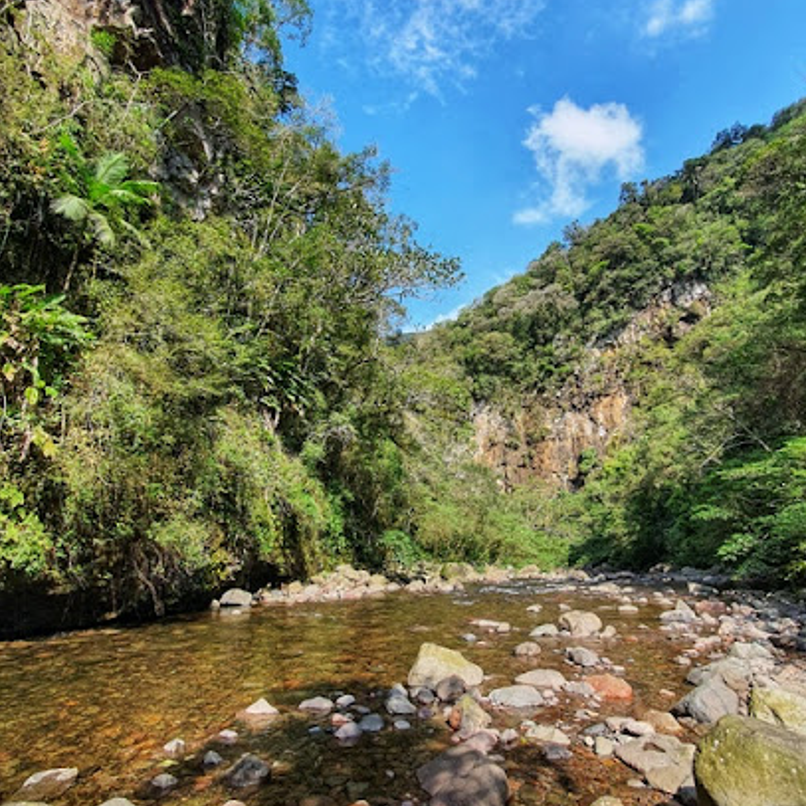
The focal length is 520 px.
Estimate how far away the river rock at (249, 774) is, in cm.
359.0
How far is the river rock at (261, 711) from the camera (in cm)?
469.9
